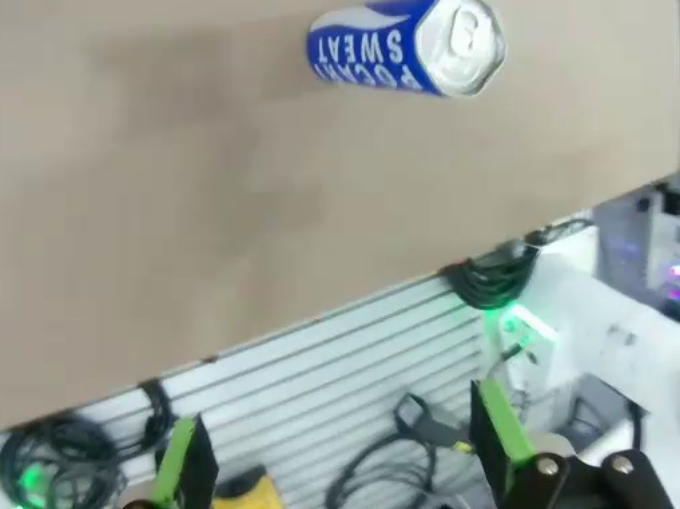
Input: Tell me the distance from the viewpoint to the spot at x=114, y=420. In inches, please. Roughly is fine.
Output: I'd say 17 in.
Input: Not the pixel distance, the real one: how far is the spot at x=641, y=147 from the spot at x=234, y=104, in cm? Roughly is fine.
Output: 56 cm or so.
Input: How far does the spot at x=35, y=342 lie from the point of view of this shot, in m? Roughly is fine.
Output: That's 0.27 m.
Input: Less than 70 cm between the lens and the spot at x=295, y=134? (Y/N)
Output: Y.
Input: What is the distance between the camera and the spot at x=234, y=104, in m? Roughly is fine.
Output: The spot at x=234, y=104 sits about 0.30 m away.
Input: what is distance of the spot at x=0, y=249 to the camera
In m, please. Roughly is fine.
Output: I'd estimate 0.24 m.
